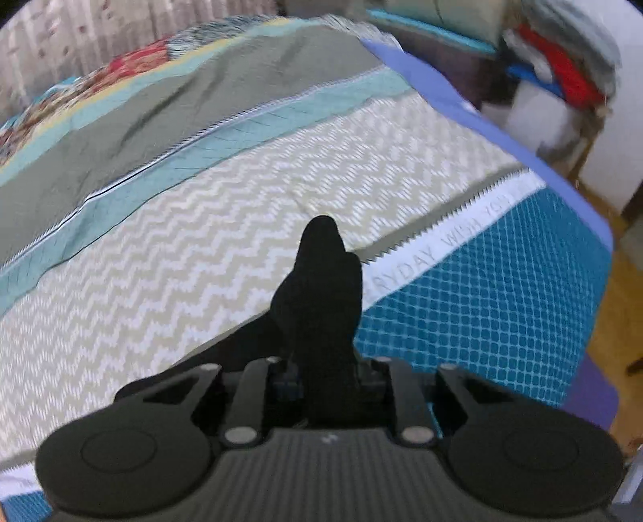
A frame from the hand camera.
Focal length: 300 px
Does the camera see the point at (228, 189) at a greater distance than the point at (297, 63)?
nope

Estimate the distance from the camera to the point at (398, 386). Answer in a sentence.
The camera is 8.0 cm from the point at (398, 386).

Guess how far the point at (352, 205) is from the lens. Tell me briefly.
Looks like 34.5 cm.

